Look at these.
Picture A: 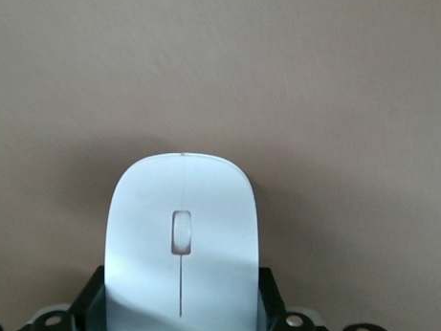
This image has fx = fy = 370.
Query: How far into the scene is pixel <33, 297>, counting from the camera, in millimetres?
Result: 184
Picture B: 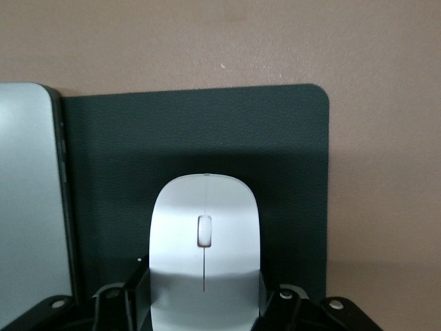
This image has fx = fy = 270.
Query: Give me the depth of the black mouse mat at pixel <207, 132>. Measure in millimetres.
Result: 148
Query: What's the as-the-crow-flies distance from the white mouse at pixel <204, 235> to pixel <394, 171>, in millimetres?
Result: 111
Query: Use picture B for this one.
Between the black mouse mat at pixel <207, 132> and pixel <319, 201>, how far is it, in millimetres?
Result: 74
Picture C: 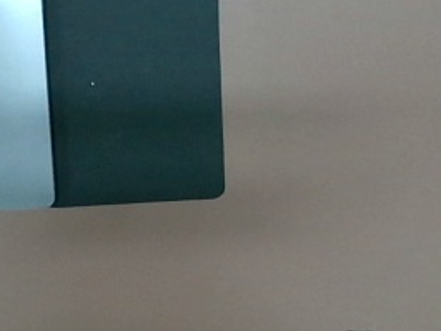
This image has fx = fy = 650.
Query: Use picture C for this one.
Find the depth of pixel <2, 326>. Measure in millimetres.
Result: 602
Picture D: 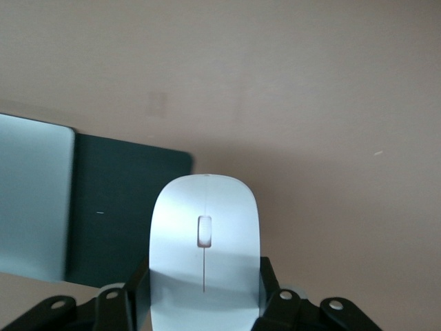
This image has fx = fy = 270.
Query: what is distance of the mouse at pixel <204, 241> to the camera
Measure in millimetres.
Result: 139
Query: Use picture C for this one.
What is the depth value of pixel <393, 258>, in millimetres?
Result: 622
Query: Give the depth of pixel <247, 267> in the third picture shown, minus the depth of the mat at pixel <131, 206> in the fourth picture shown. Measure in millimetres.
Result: 270
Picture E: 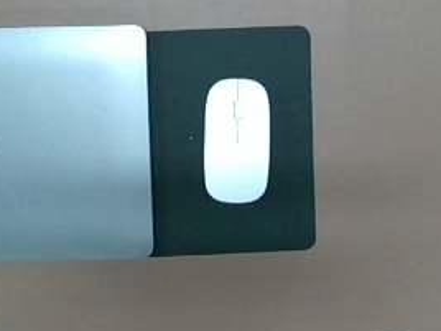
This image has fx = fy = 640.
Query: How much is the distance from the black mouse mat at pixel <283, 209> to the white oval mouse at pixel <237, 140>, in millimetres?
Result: 77
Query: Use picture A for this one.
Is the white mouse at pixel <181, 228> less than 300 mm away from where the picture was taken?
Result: yes
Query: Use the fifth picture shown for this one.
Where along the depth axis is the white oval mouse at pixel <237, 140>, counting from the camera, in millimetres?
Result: 581
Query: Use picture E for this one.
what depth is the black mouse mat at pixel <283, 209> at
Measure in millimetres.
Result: 594
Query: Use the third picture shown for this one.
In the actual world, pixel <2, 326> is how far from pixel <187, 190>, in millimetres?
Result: 214
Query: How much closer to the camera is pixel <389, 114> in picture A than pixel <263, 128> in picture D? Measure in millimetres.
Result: 134
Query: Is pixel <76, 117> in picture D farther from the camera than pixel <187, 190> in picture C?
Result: no
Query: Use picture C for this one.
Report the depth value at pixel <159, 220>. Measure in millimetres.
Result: 588
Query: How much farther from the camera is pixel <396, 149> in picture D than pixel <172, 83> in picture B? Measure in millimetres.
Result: 161
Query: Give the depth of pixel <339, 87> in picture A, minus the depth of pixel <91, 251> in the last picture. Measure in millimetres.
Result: -413
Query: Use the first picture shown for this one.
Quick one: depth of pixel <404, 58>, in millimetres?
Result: 176
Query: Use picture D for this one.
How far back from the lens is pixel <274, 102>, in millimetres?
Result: 308
